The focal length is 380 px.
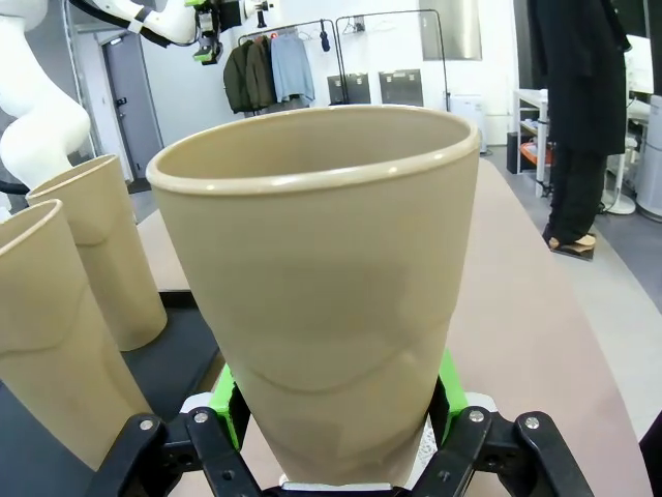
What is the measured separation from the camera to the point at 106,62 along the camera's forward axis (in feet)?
11.974

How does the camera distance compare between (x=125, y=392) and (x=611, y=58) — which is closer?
(x=125, y=392)

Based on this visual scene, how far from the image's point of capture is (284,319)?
6.8cm

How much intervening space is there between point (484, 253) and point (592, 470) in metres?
0.236

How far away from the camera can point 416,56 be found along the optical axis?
3131 mm

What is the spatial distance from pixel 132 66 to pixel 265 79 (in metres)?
1.880

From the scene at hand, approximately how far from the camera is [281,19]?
10.353 feet

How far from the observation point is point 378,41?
3.129 m

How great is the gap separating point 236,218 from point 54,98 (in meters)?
0.745

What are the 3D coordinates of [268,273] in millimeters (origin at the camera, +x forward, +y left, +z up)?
(62, 11, -3)

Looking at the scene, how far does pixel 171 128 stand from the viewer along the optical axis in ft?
12.495

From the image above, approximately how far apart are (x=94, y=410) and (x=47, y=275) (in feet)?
0.260

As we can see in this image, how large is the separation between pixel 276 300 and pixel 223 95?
405.0 centimetres

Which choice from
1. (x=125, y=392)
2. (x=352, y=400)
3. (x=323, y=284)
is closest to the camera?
(x=323, y=284)

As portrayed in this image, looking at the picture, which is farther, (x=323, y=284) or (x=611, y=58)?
(x=611, y=58)

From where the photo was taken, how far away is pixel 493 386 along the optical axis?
0.212 meters

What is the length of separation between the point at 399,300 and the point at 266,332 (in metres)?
0.027

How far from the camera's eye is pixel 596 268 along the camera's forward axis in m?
1.581

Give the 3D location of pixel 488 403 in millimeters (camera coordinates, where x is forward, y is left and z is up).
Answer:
(98, -45, -42)

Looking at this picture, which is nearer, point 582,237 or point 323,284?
point 323,284

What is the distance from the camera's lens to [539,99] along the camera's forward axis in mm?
2185

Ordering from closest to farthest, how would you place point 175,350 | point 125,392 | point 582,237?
point 125,392
point 175,350
point 582,237

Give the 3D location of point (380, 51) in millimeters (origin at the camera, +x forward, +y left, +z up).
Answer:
(3173, -419, 1960)
